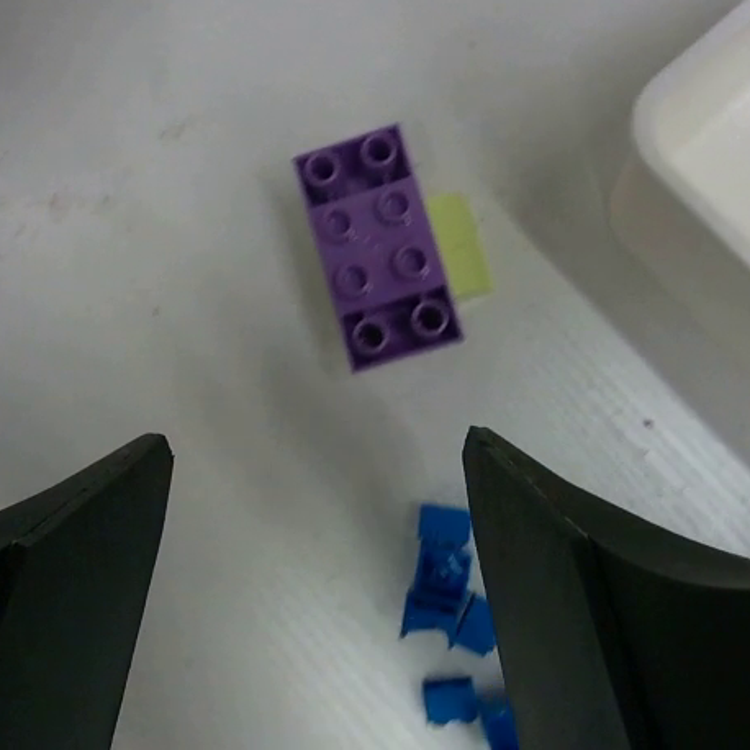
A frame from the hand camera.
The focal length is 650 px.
In this image, the small blue brick at <451, 700> sits on the gripper's right.
Along the tool axis, the purple lego at <388, 287> sits beyond the tool tip by 4.4 cm.
To line up with the purple lego at <388, 287>, the gripper must shift right.
